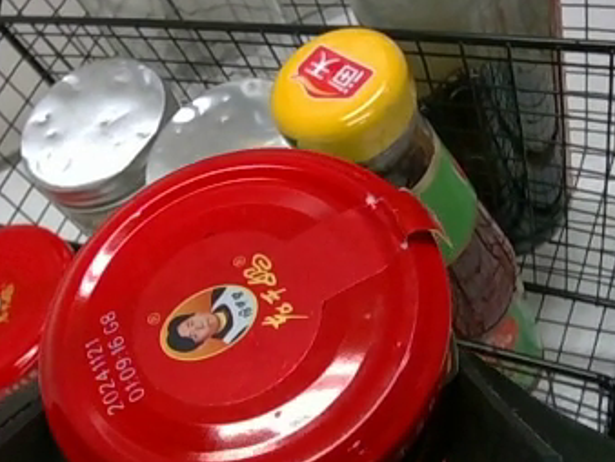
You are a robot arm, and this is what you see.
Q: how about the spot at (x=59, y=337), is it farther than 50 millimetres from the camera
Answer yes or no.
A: yes
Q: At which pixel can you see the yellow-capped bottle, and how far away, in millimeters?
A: (x=342, y=93), 159 millimetres
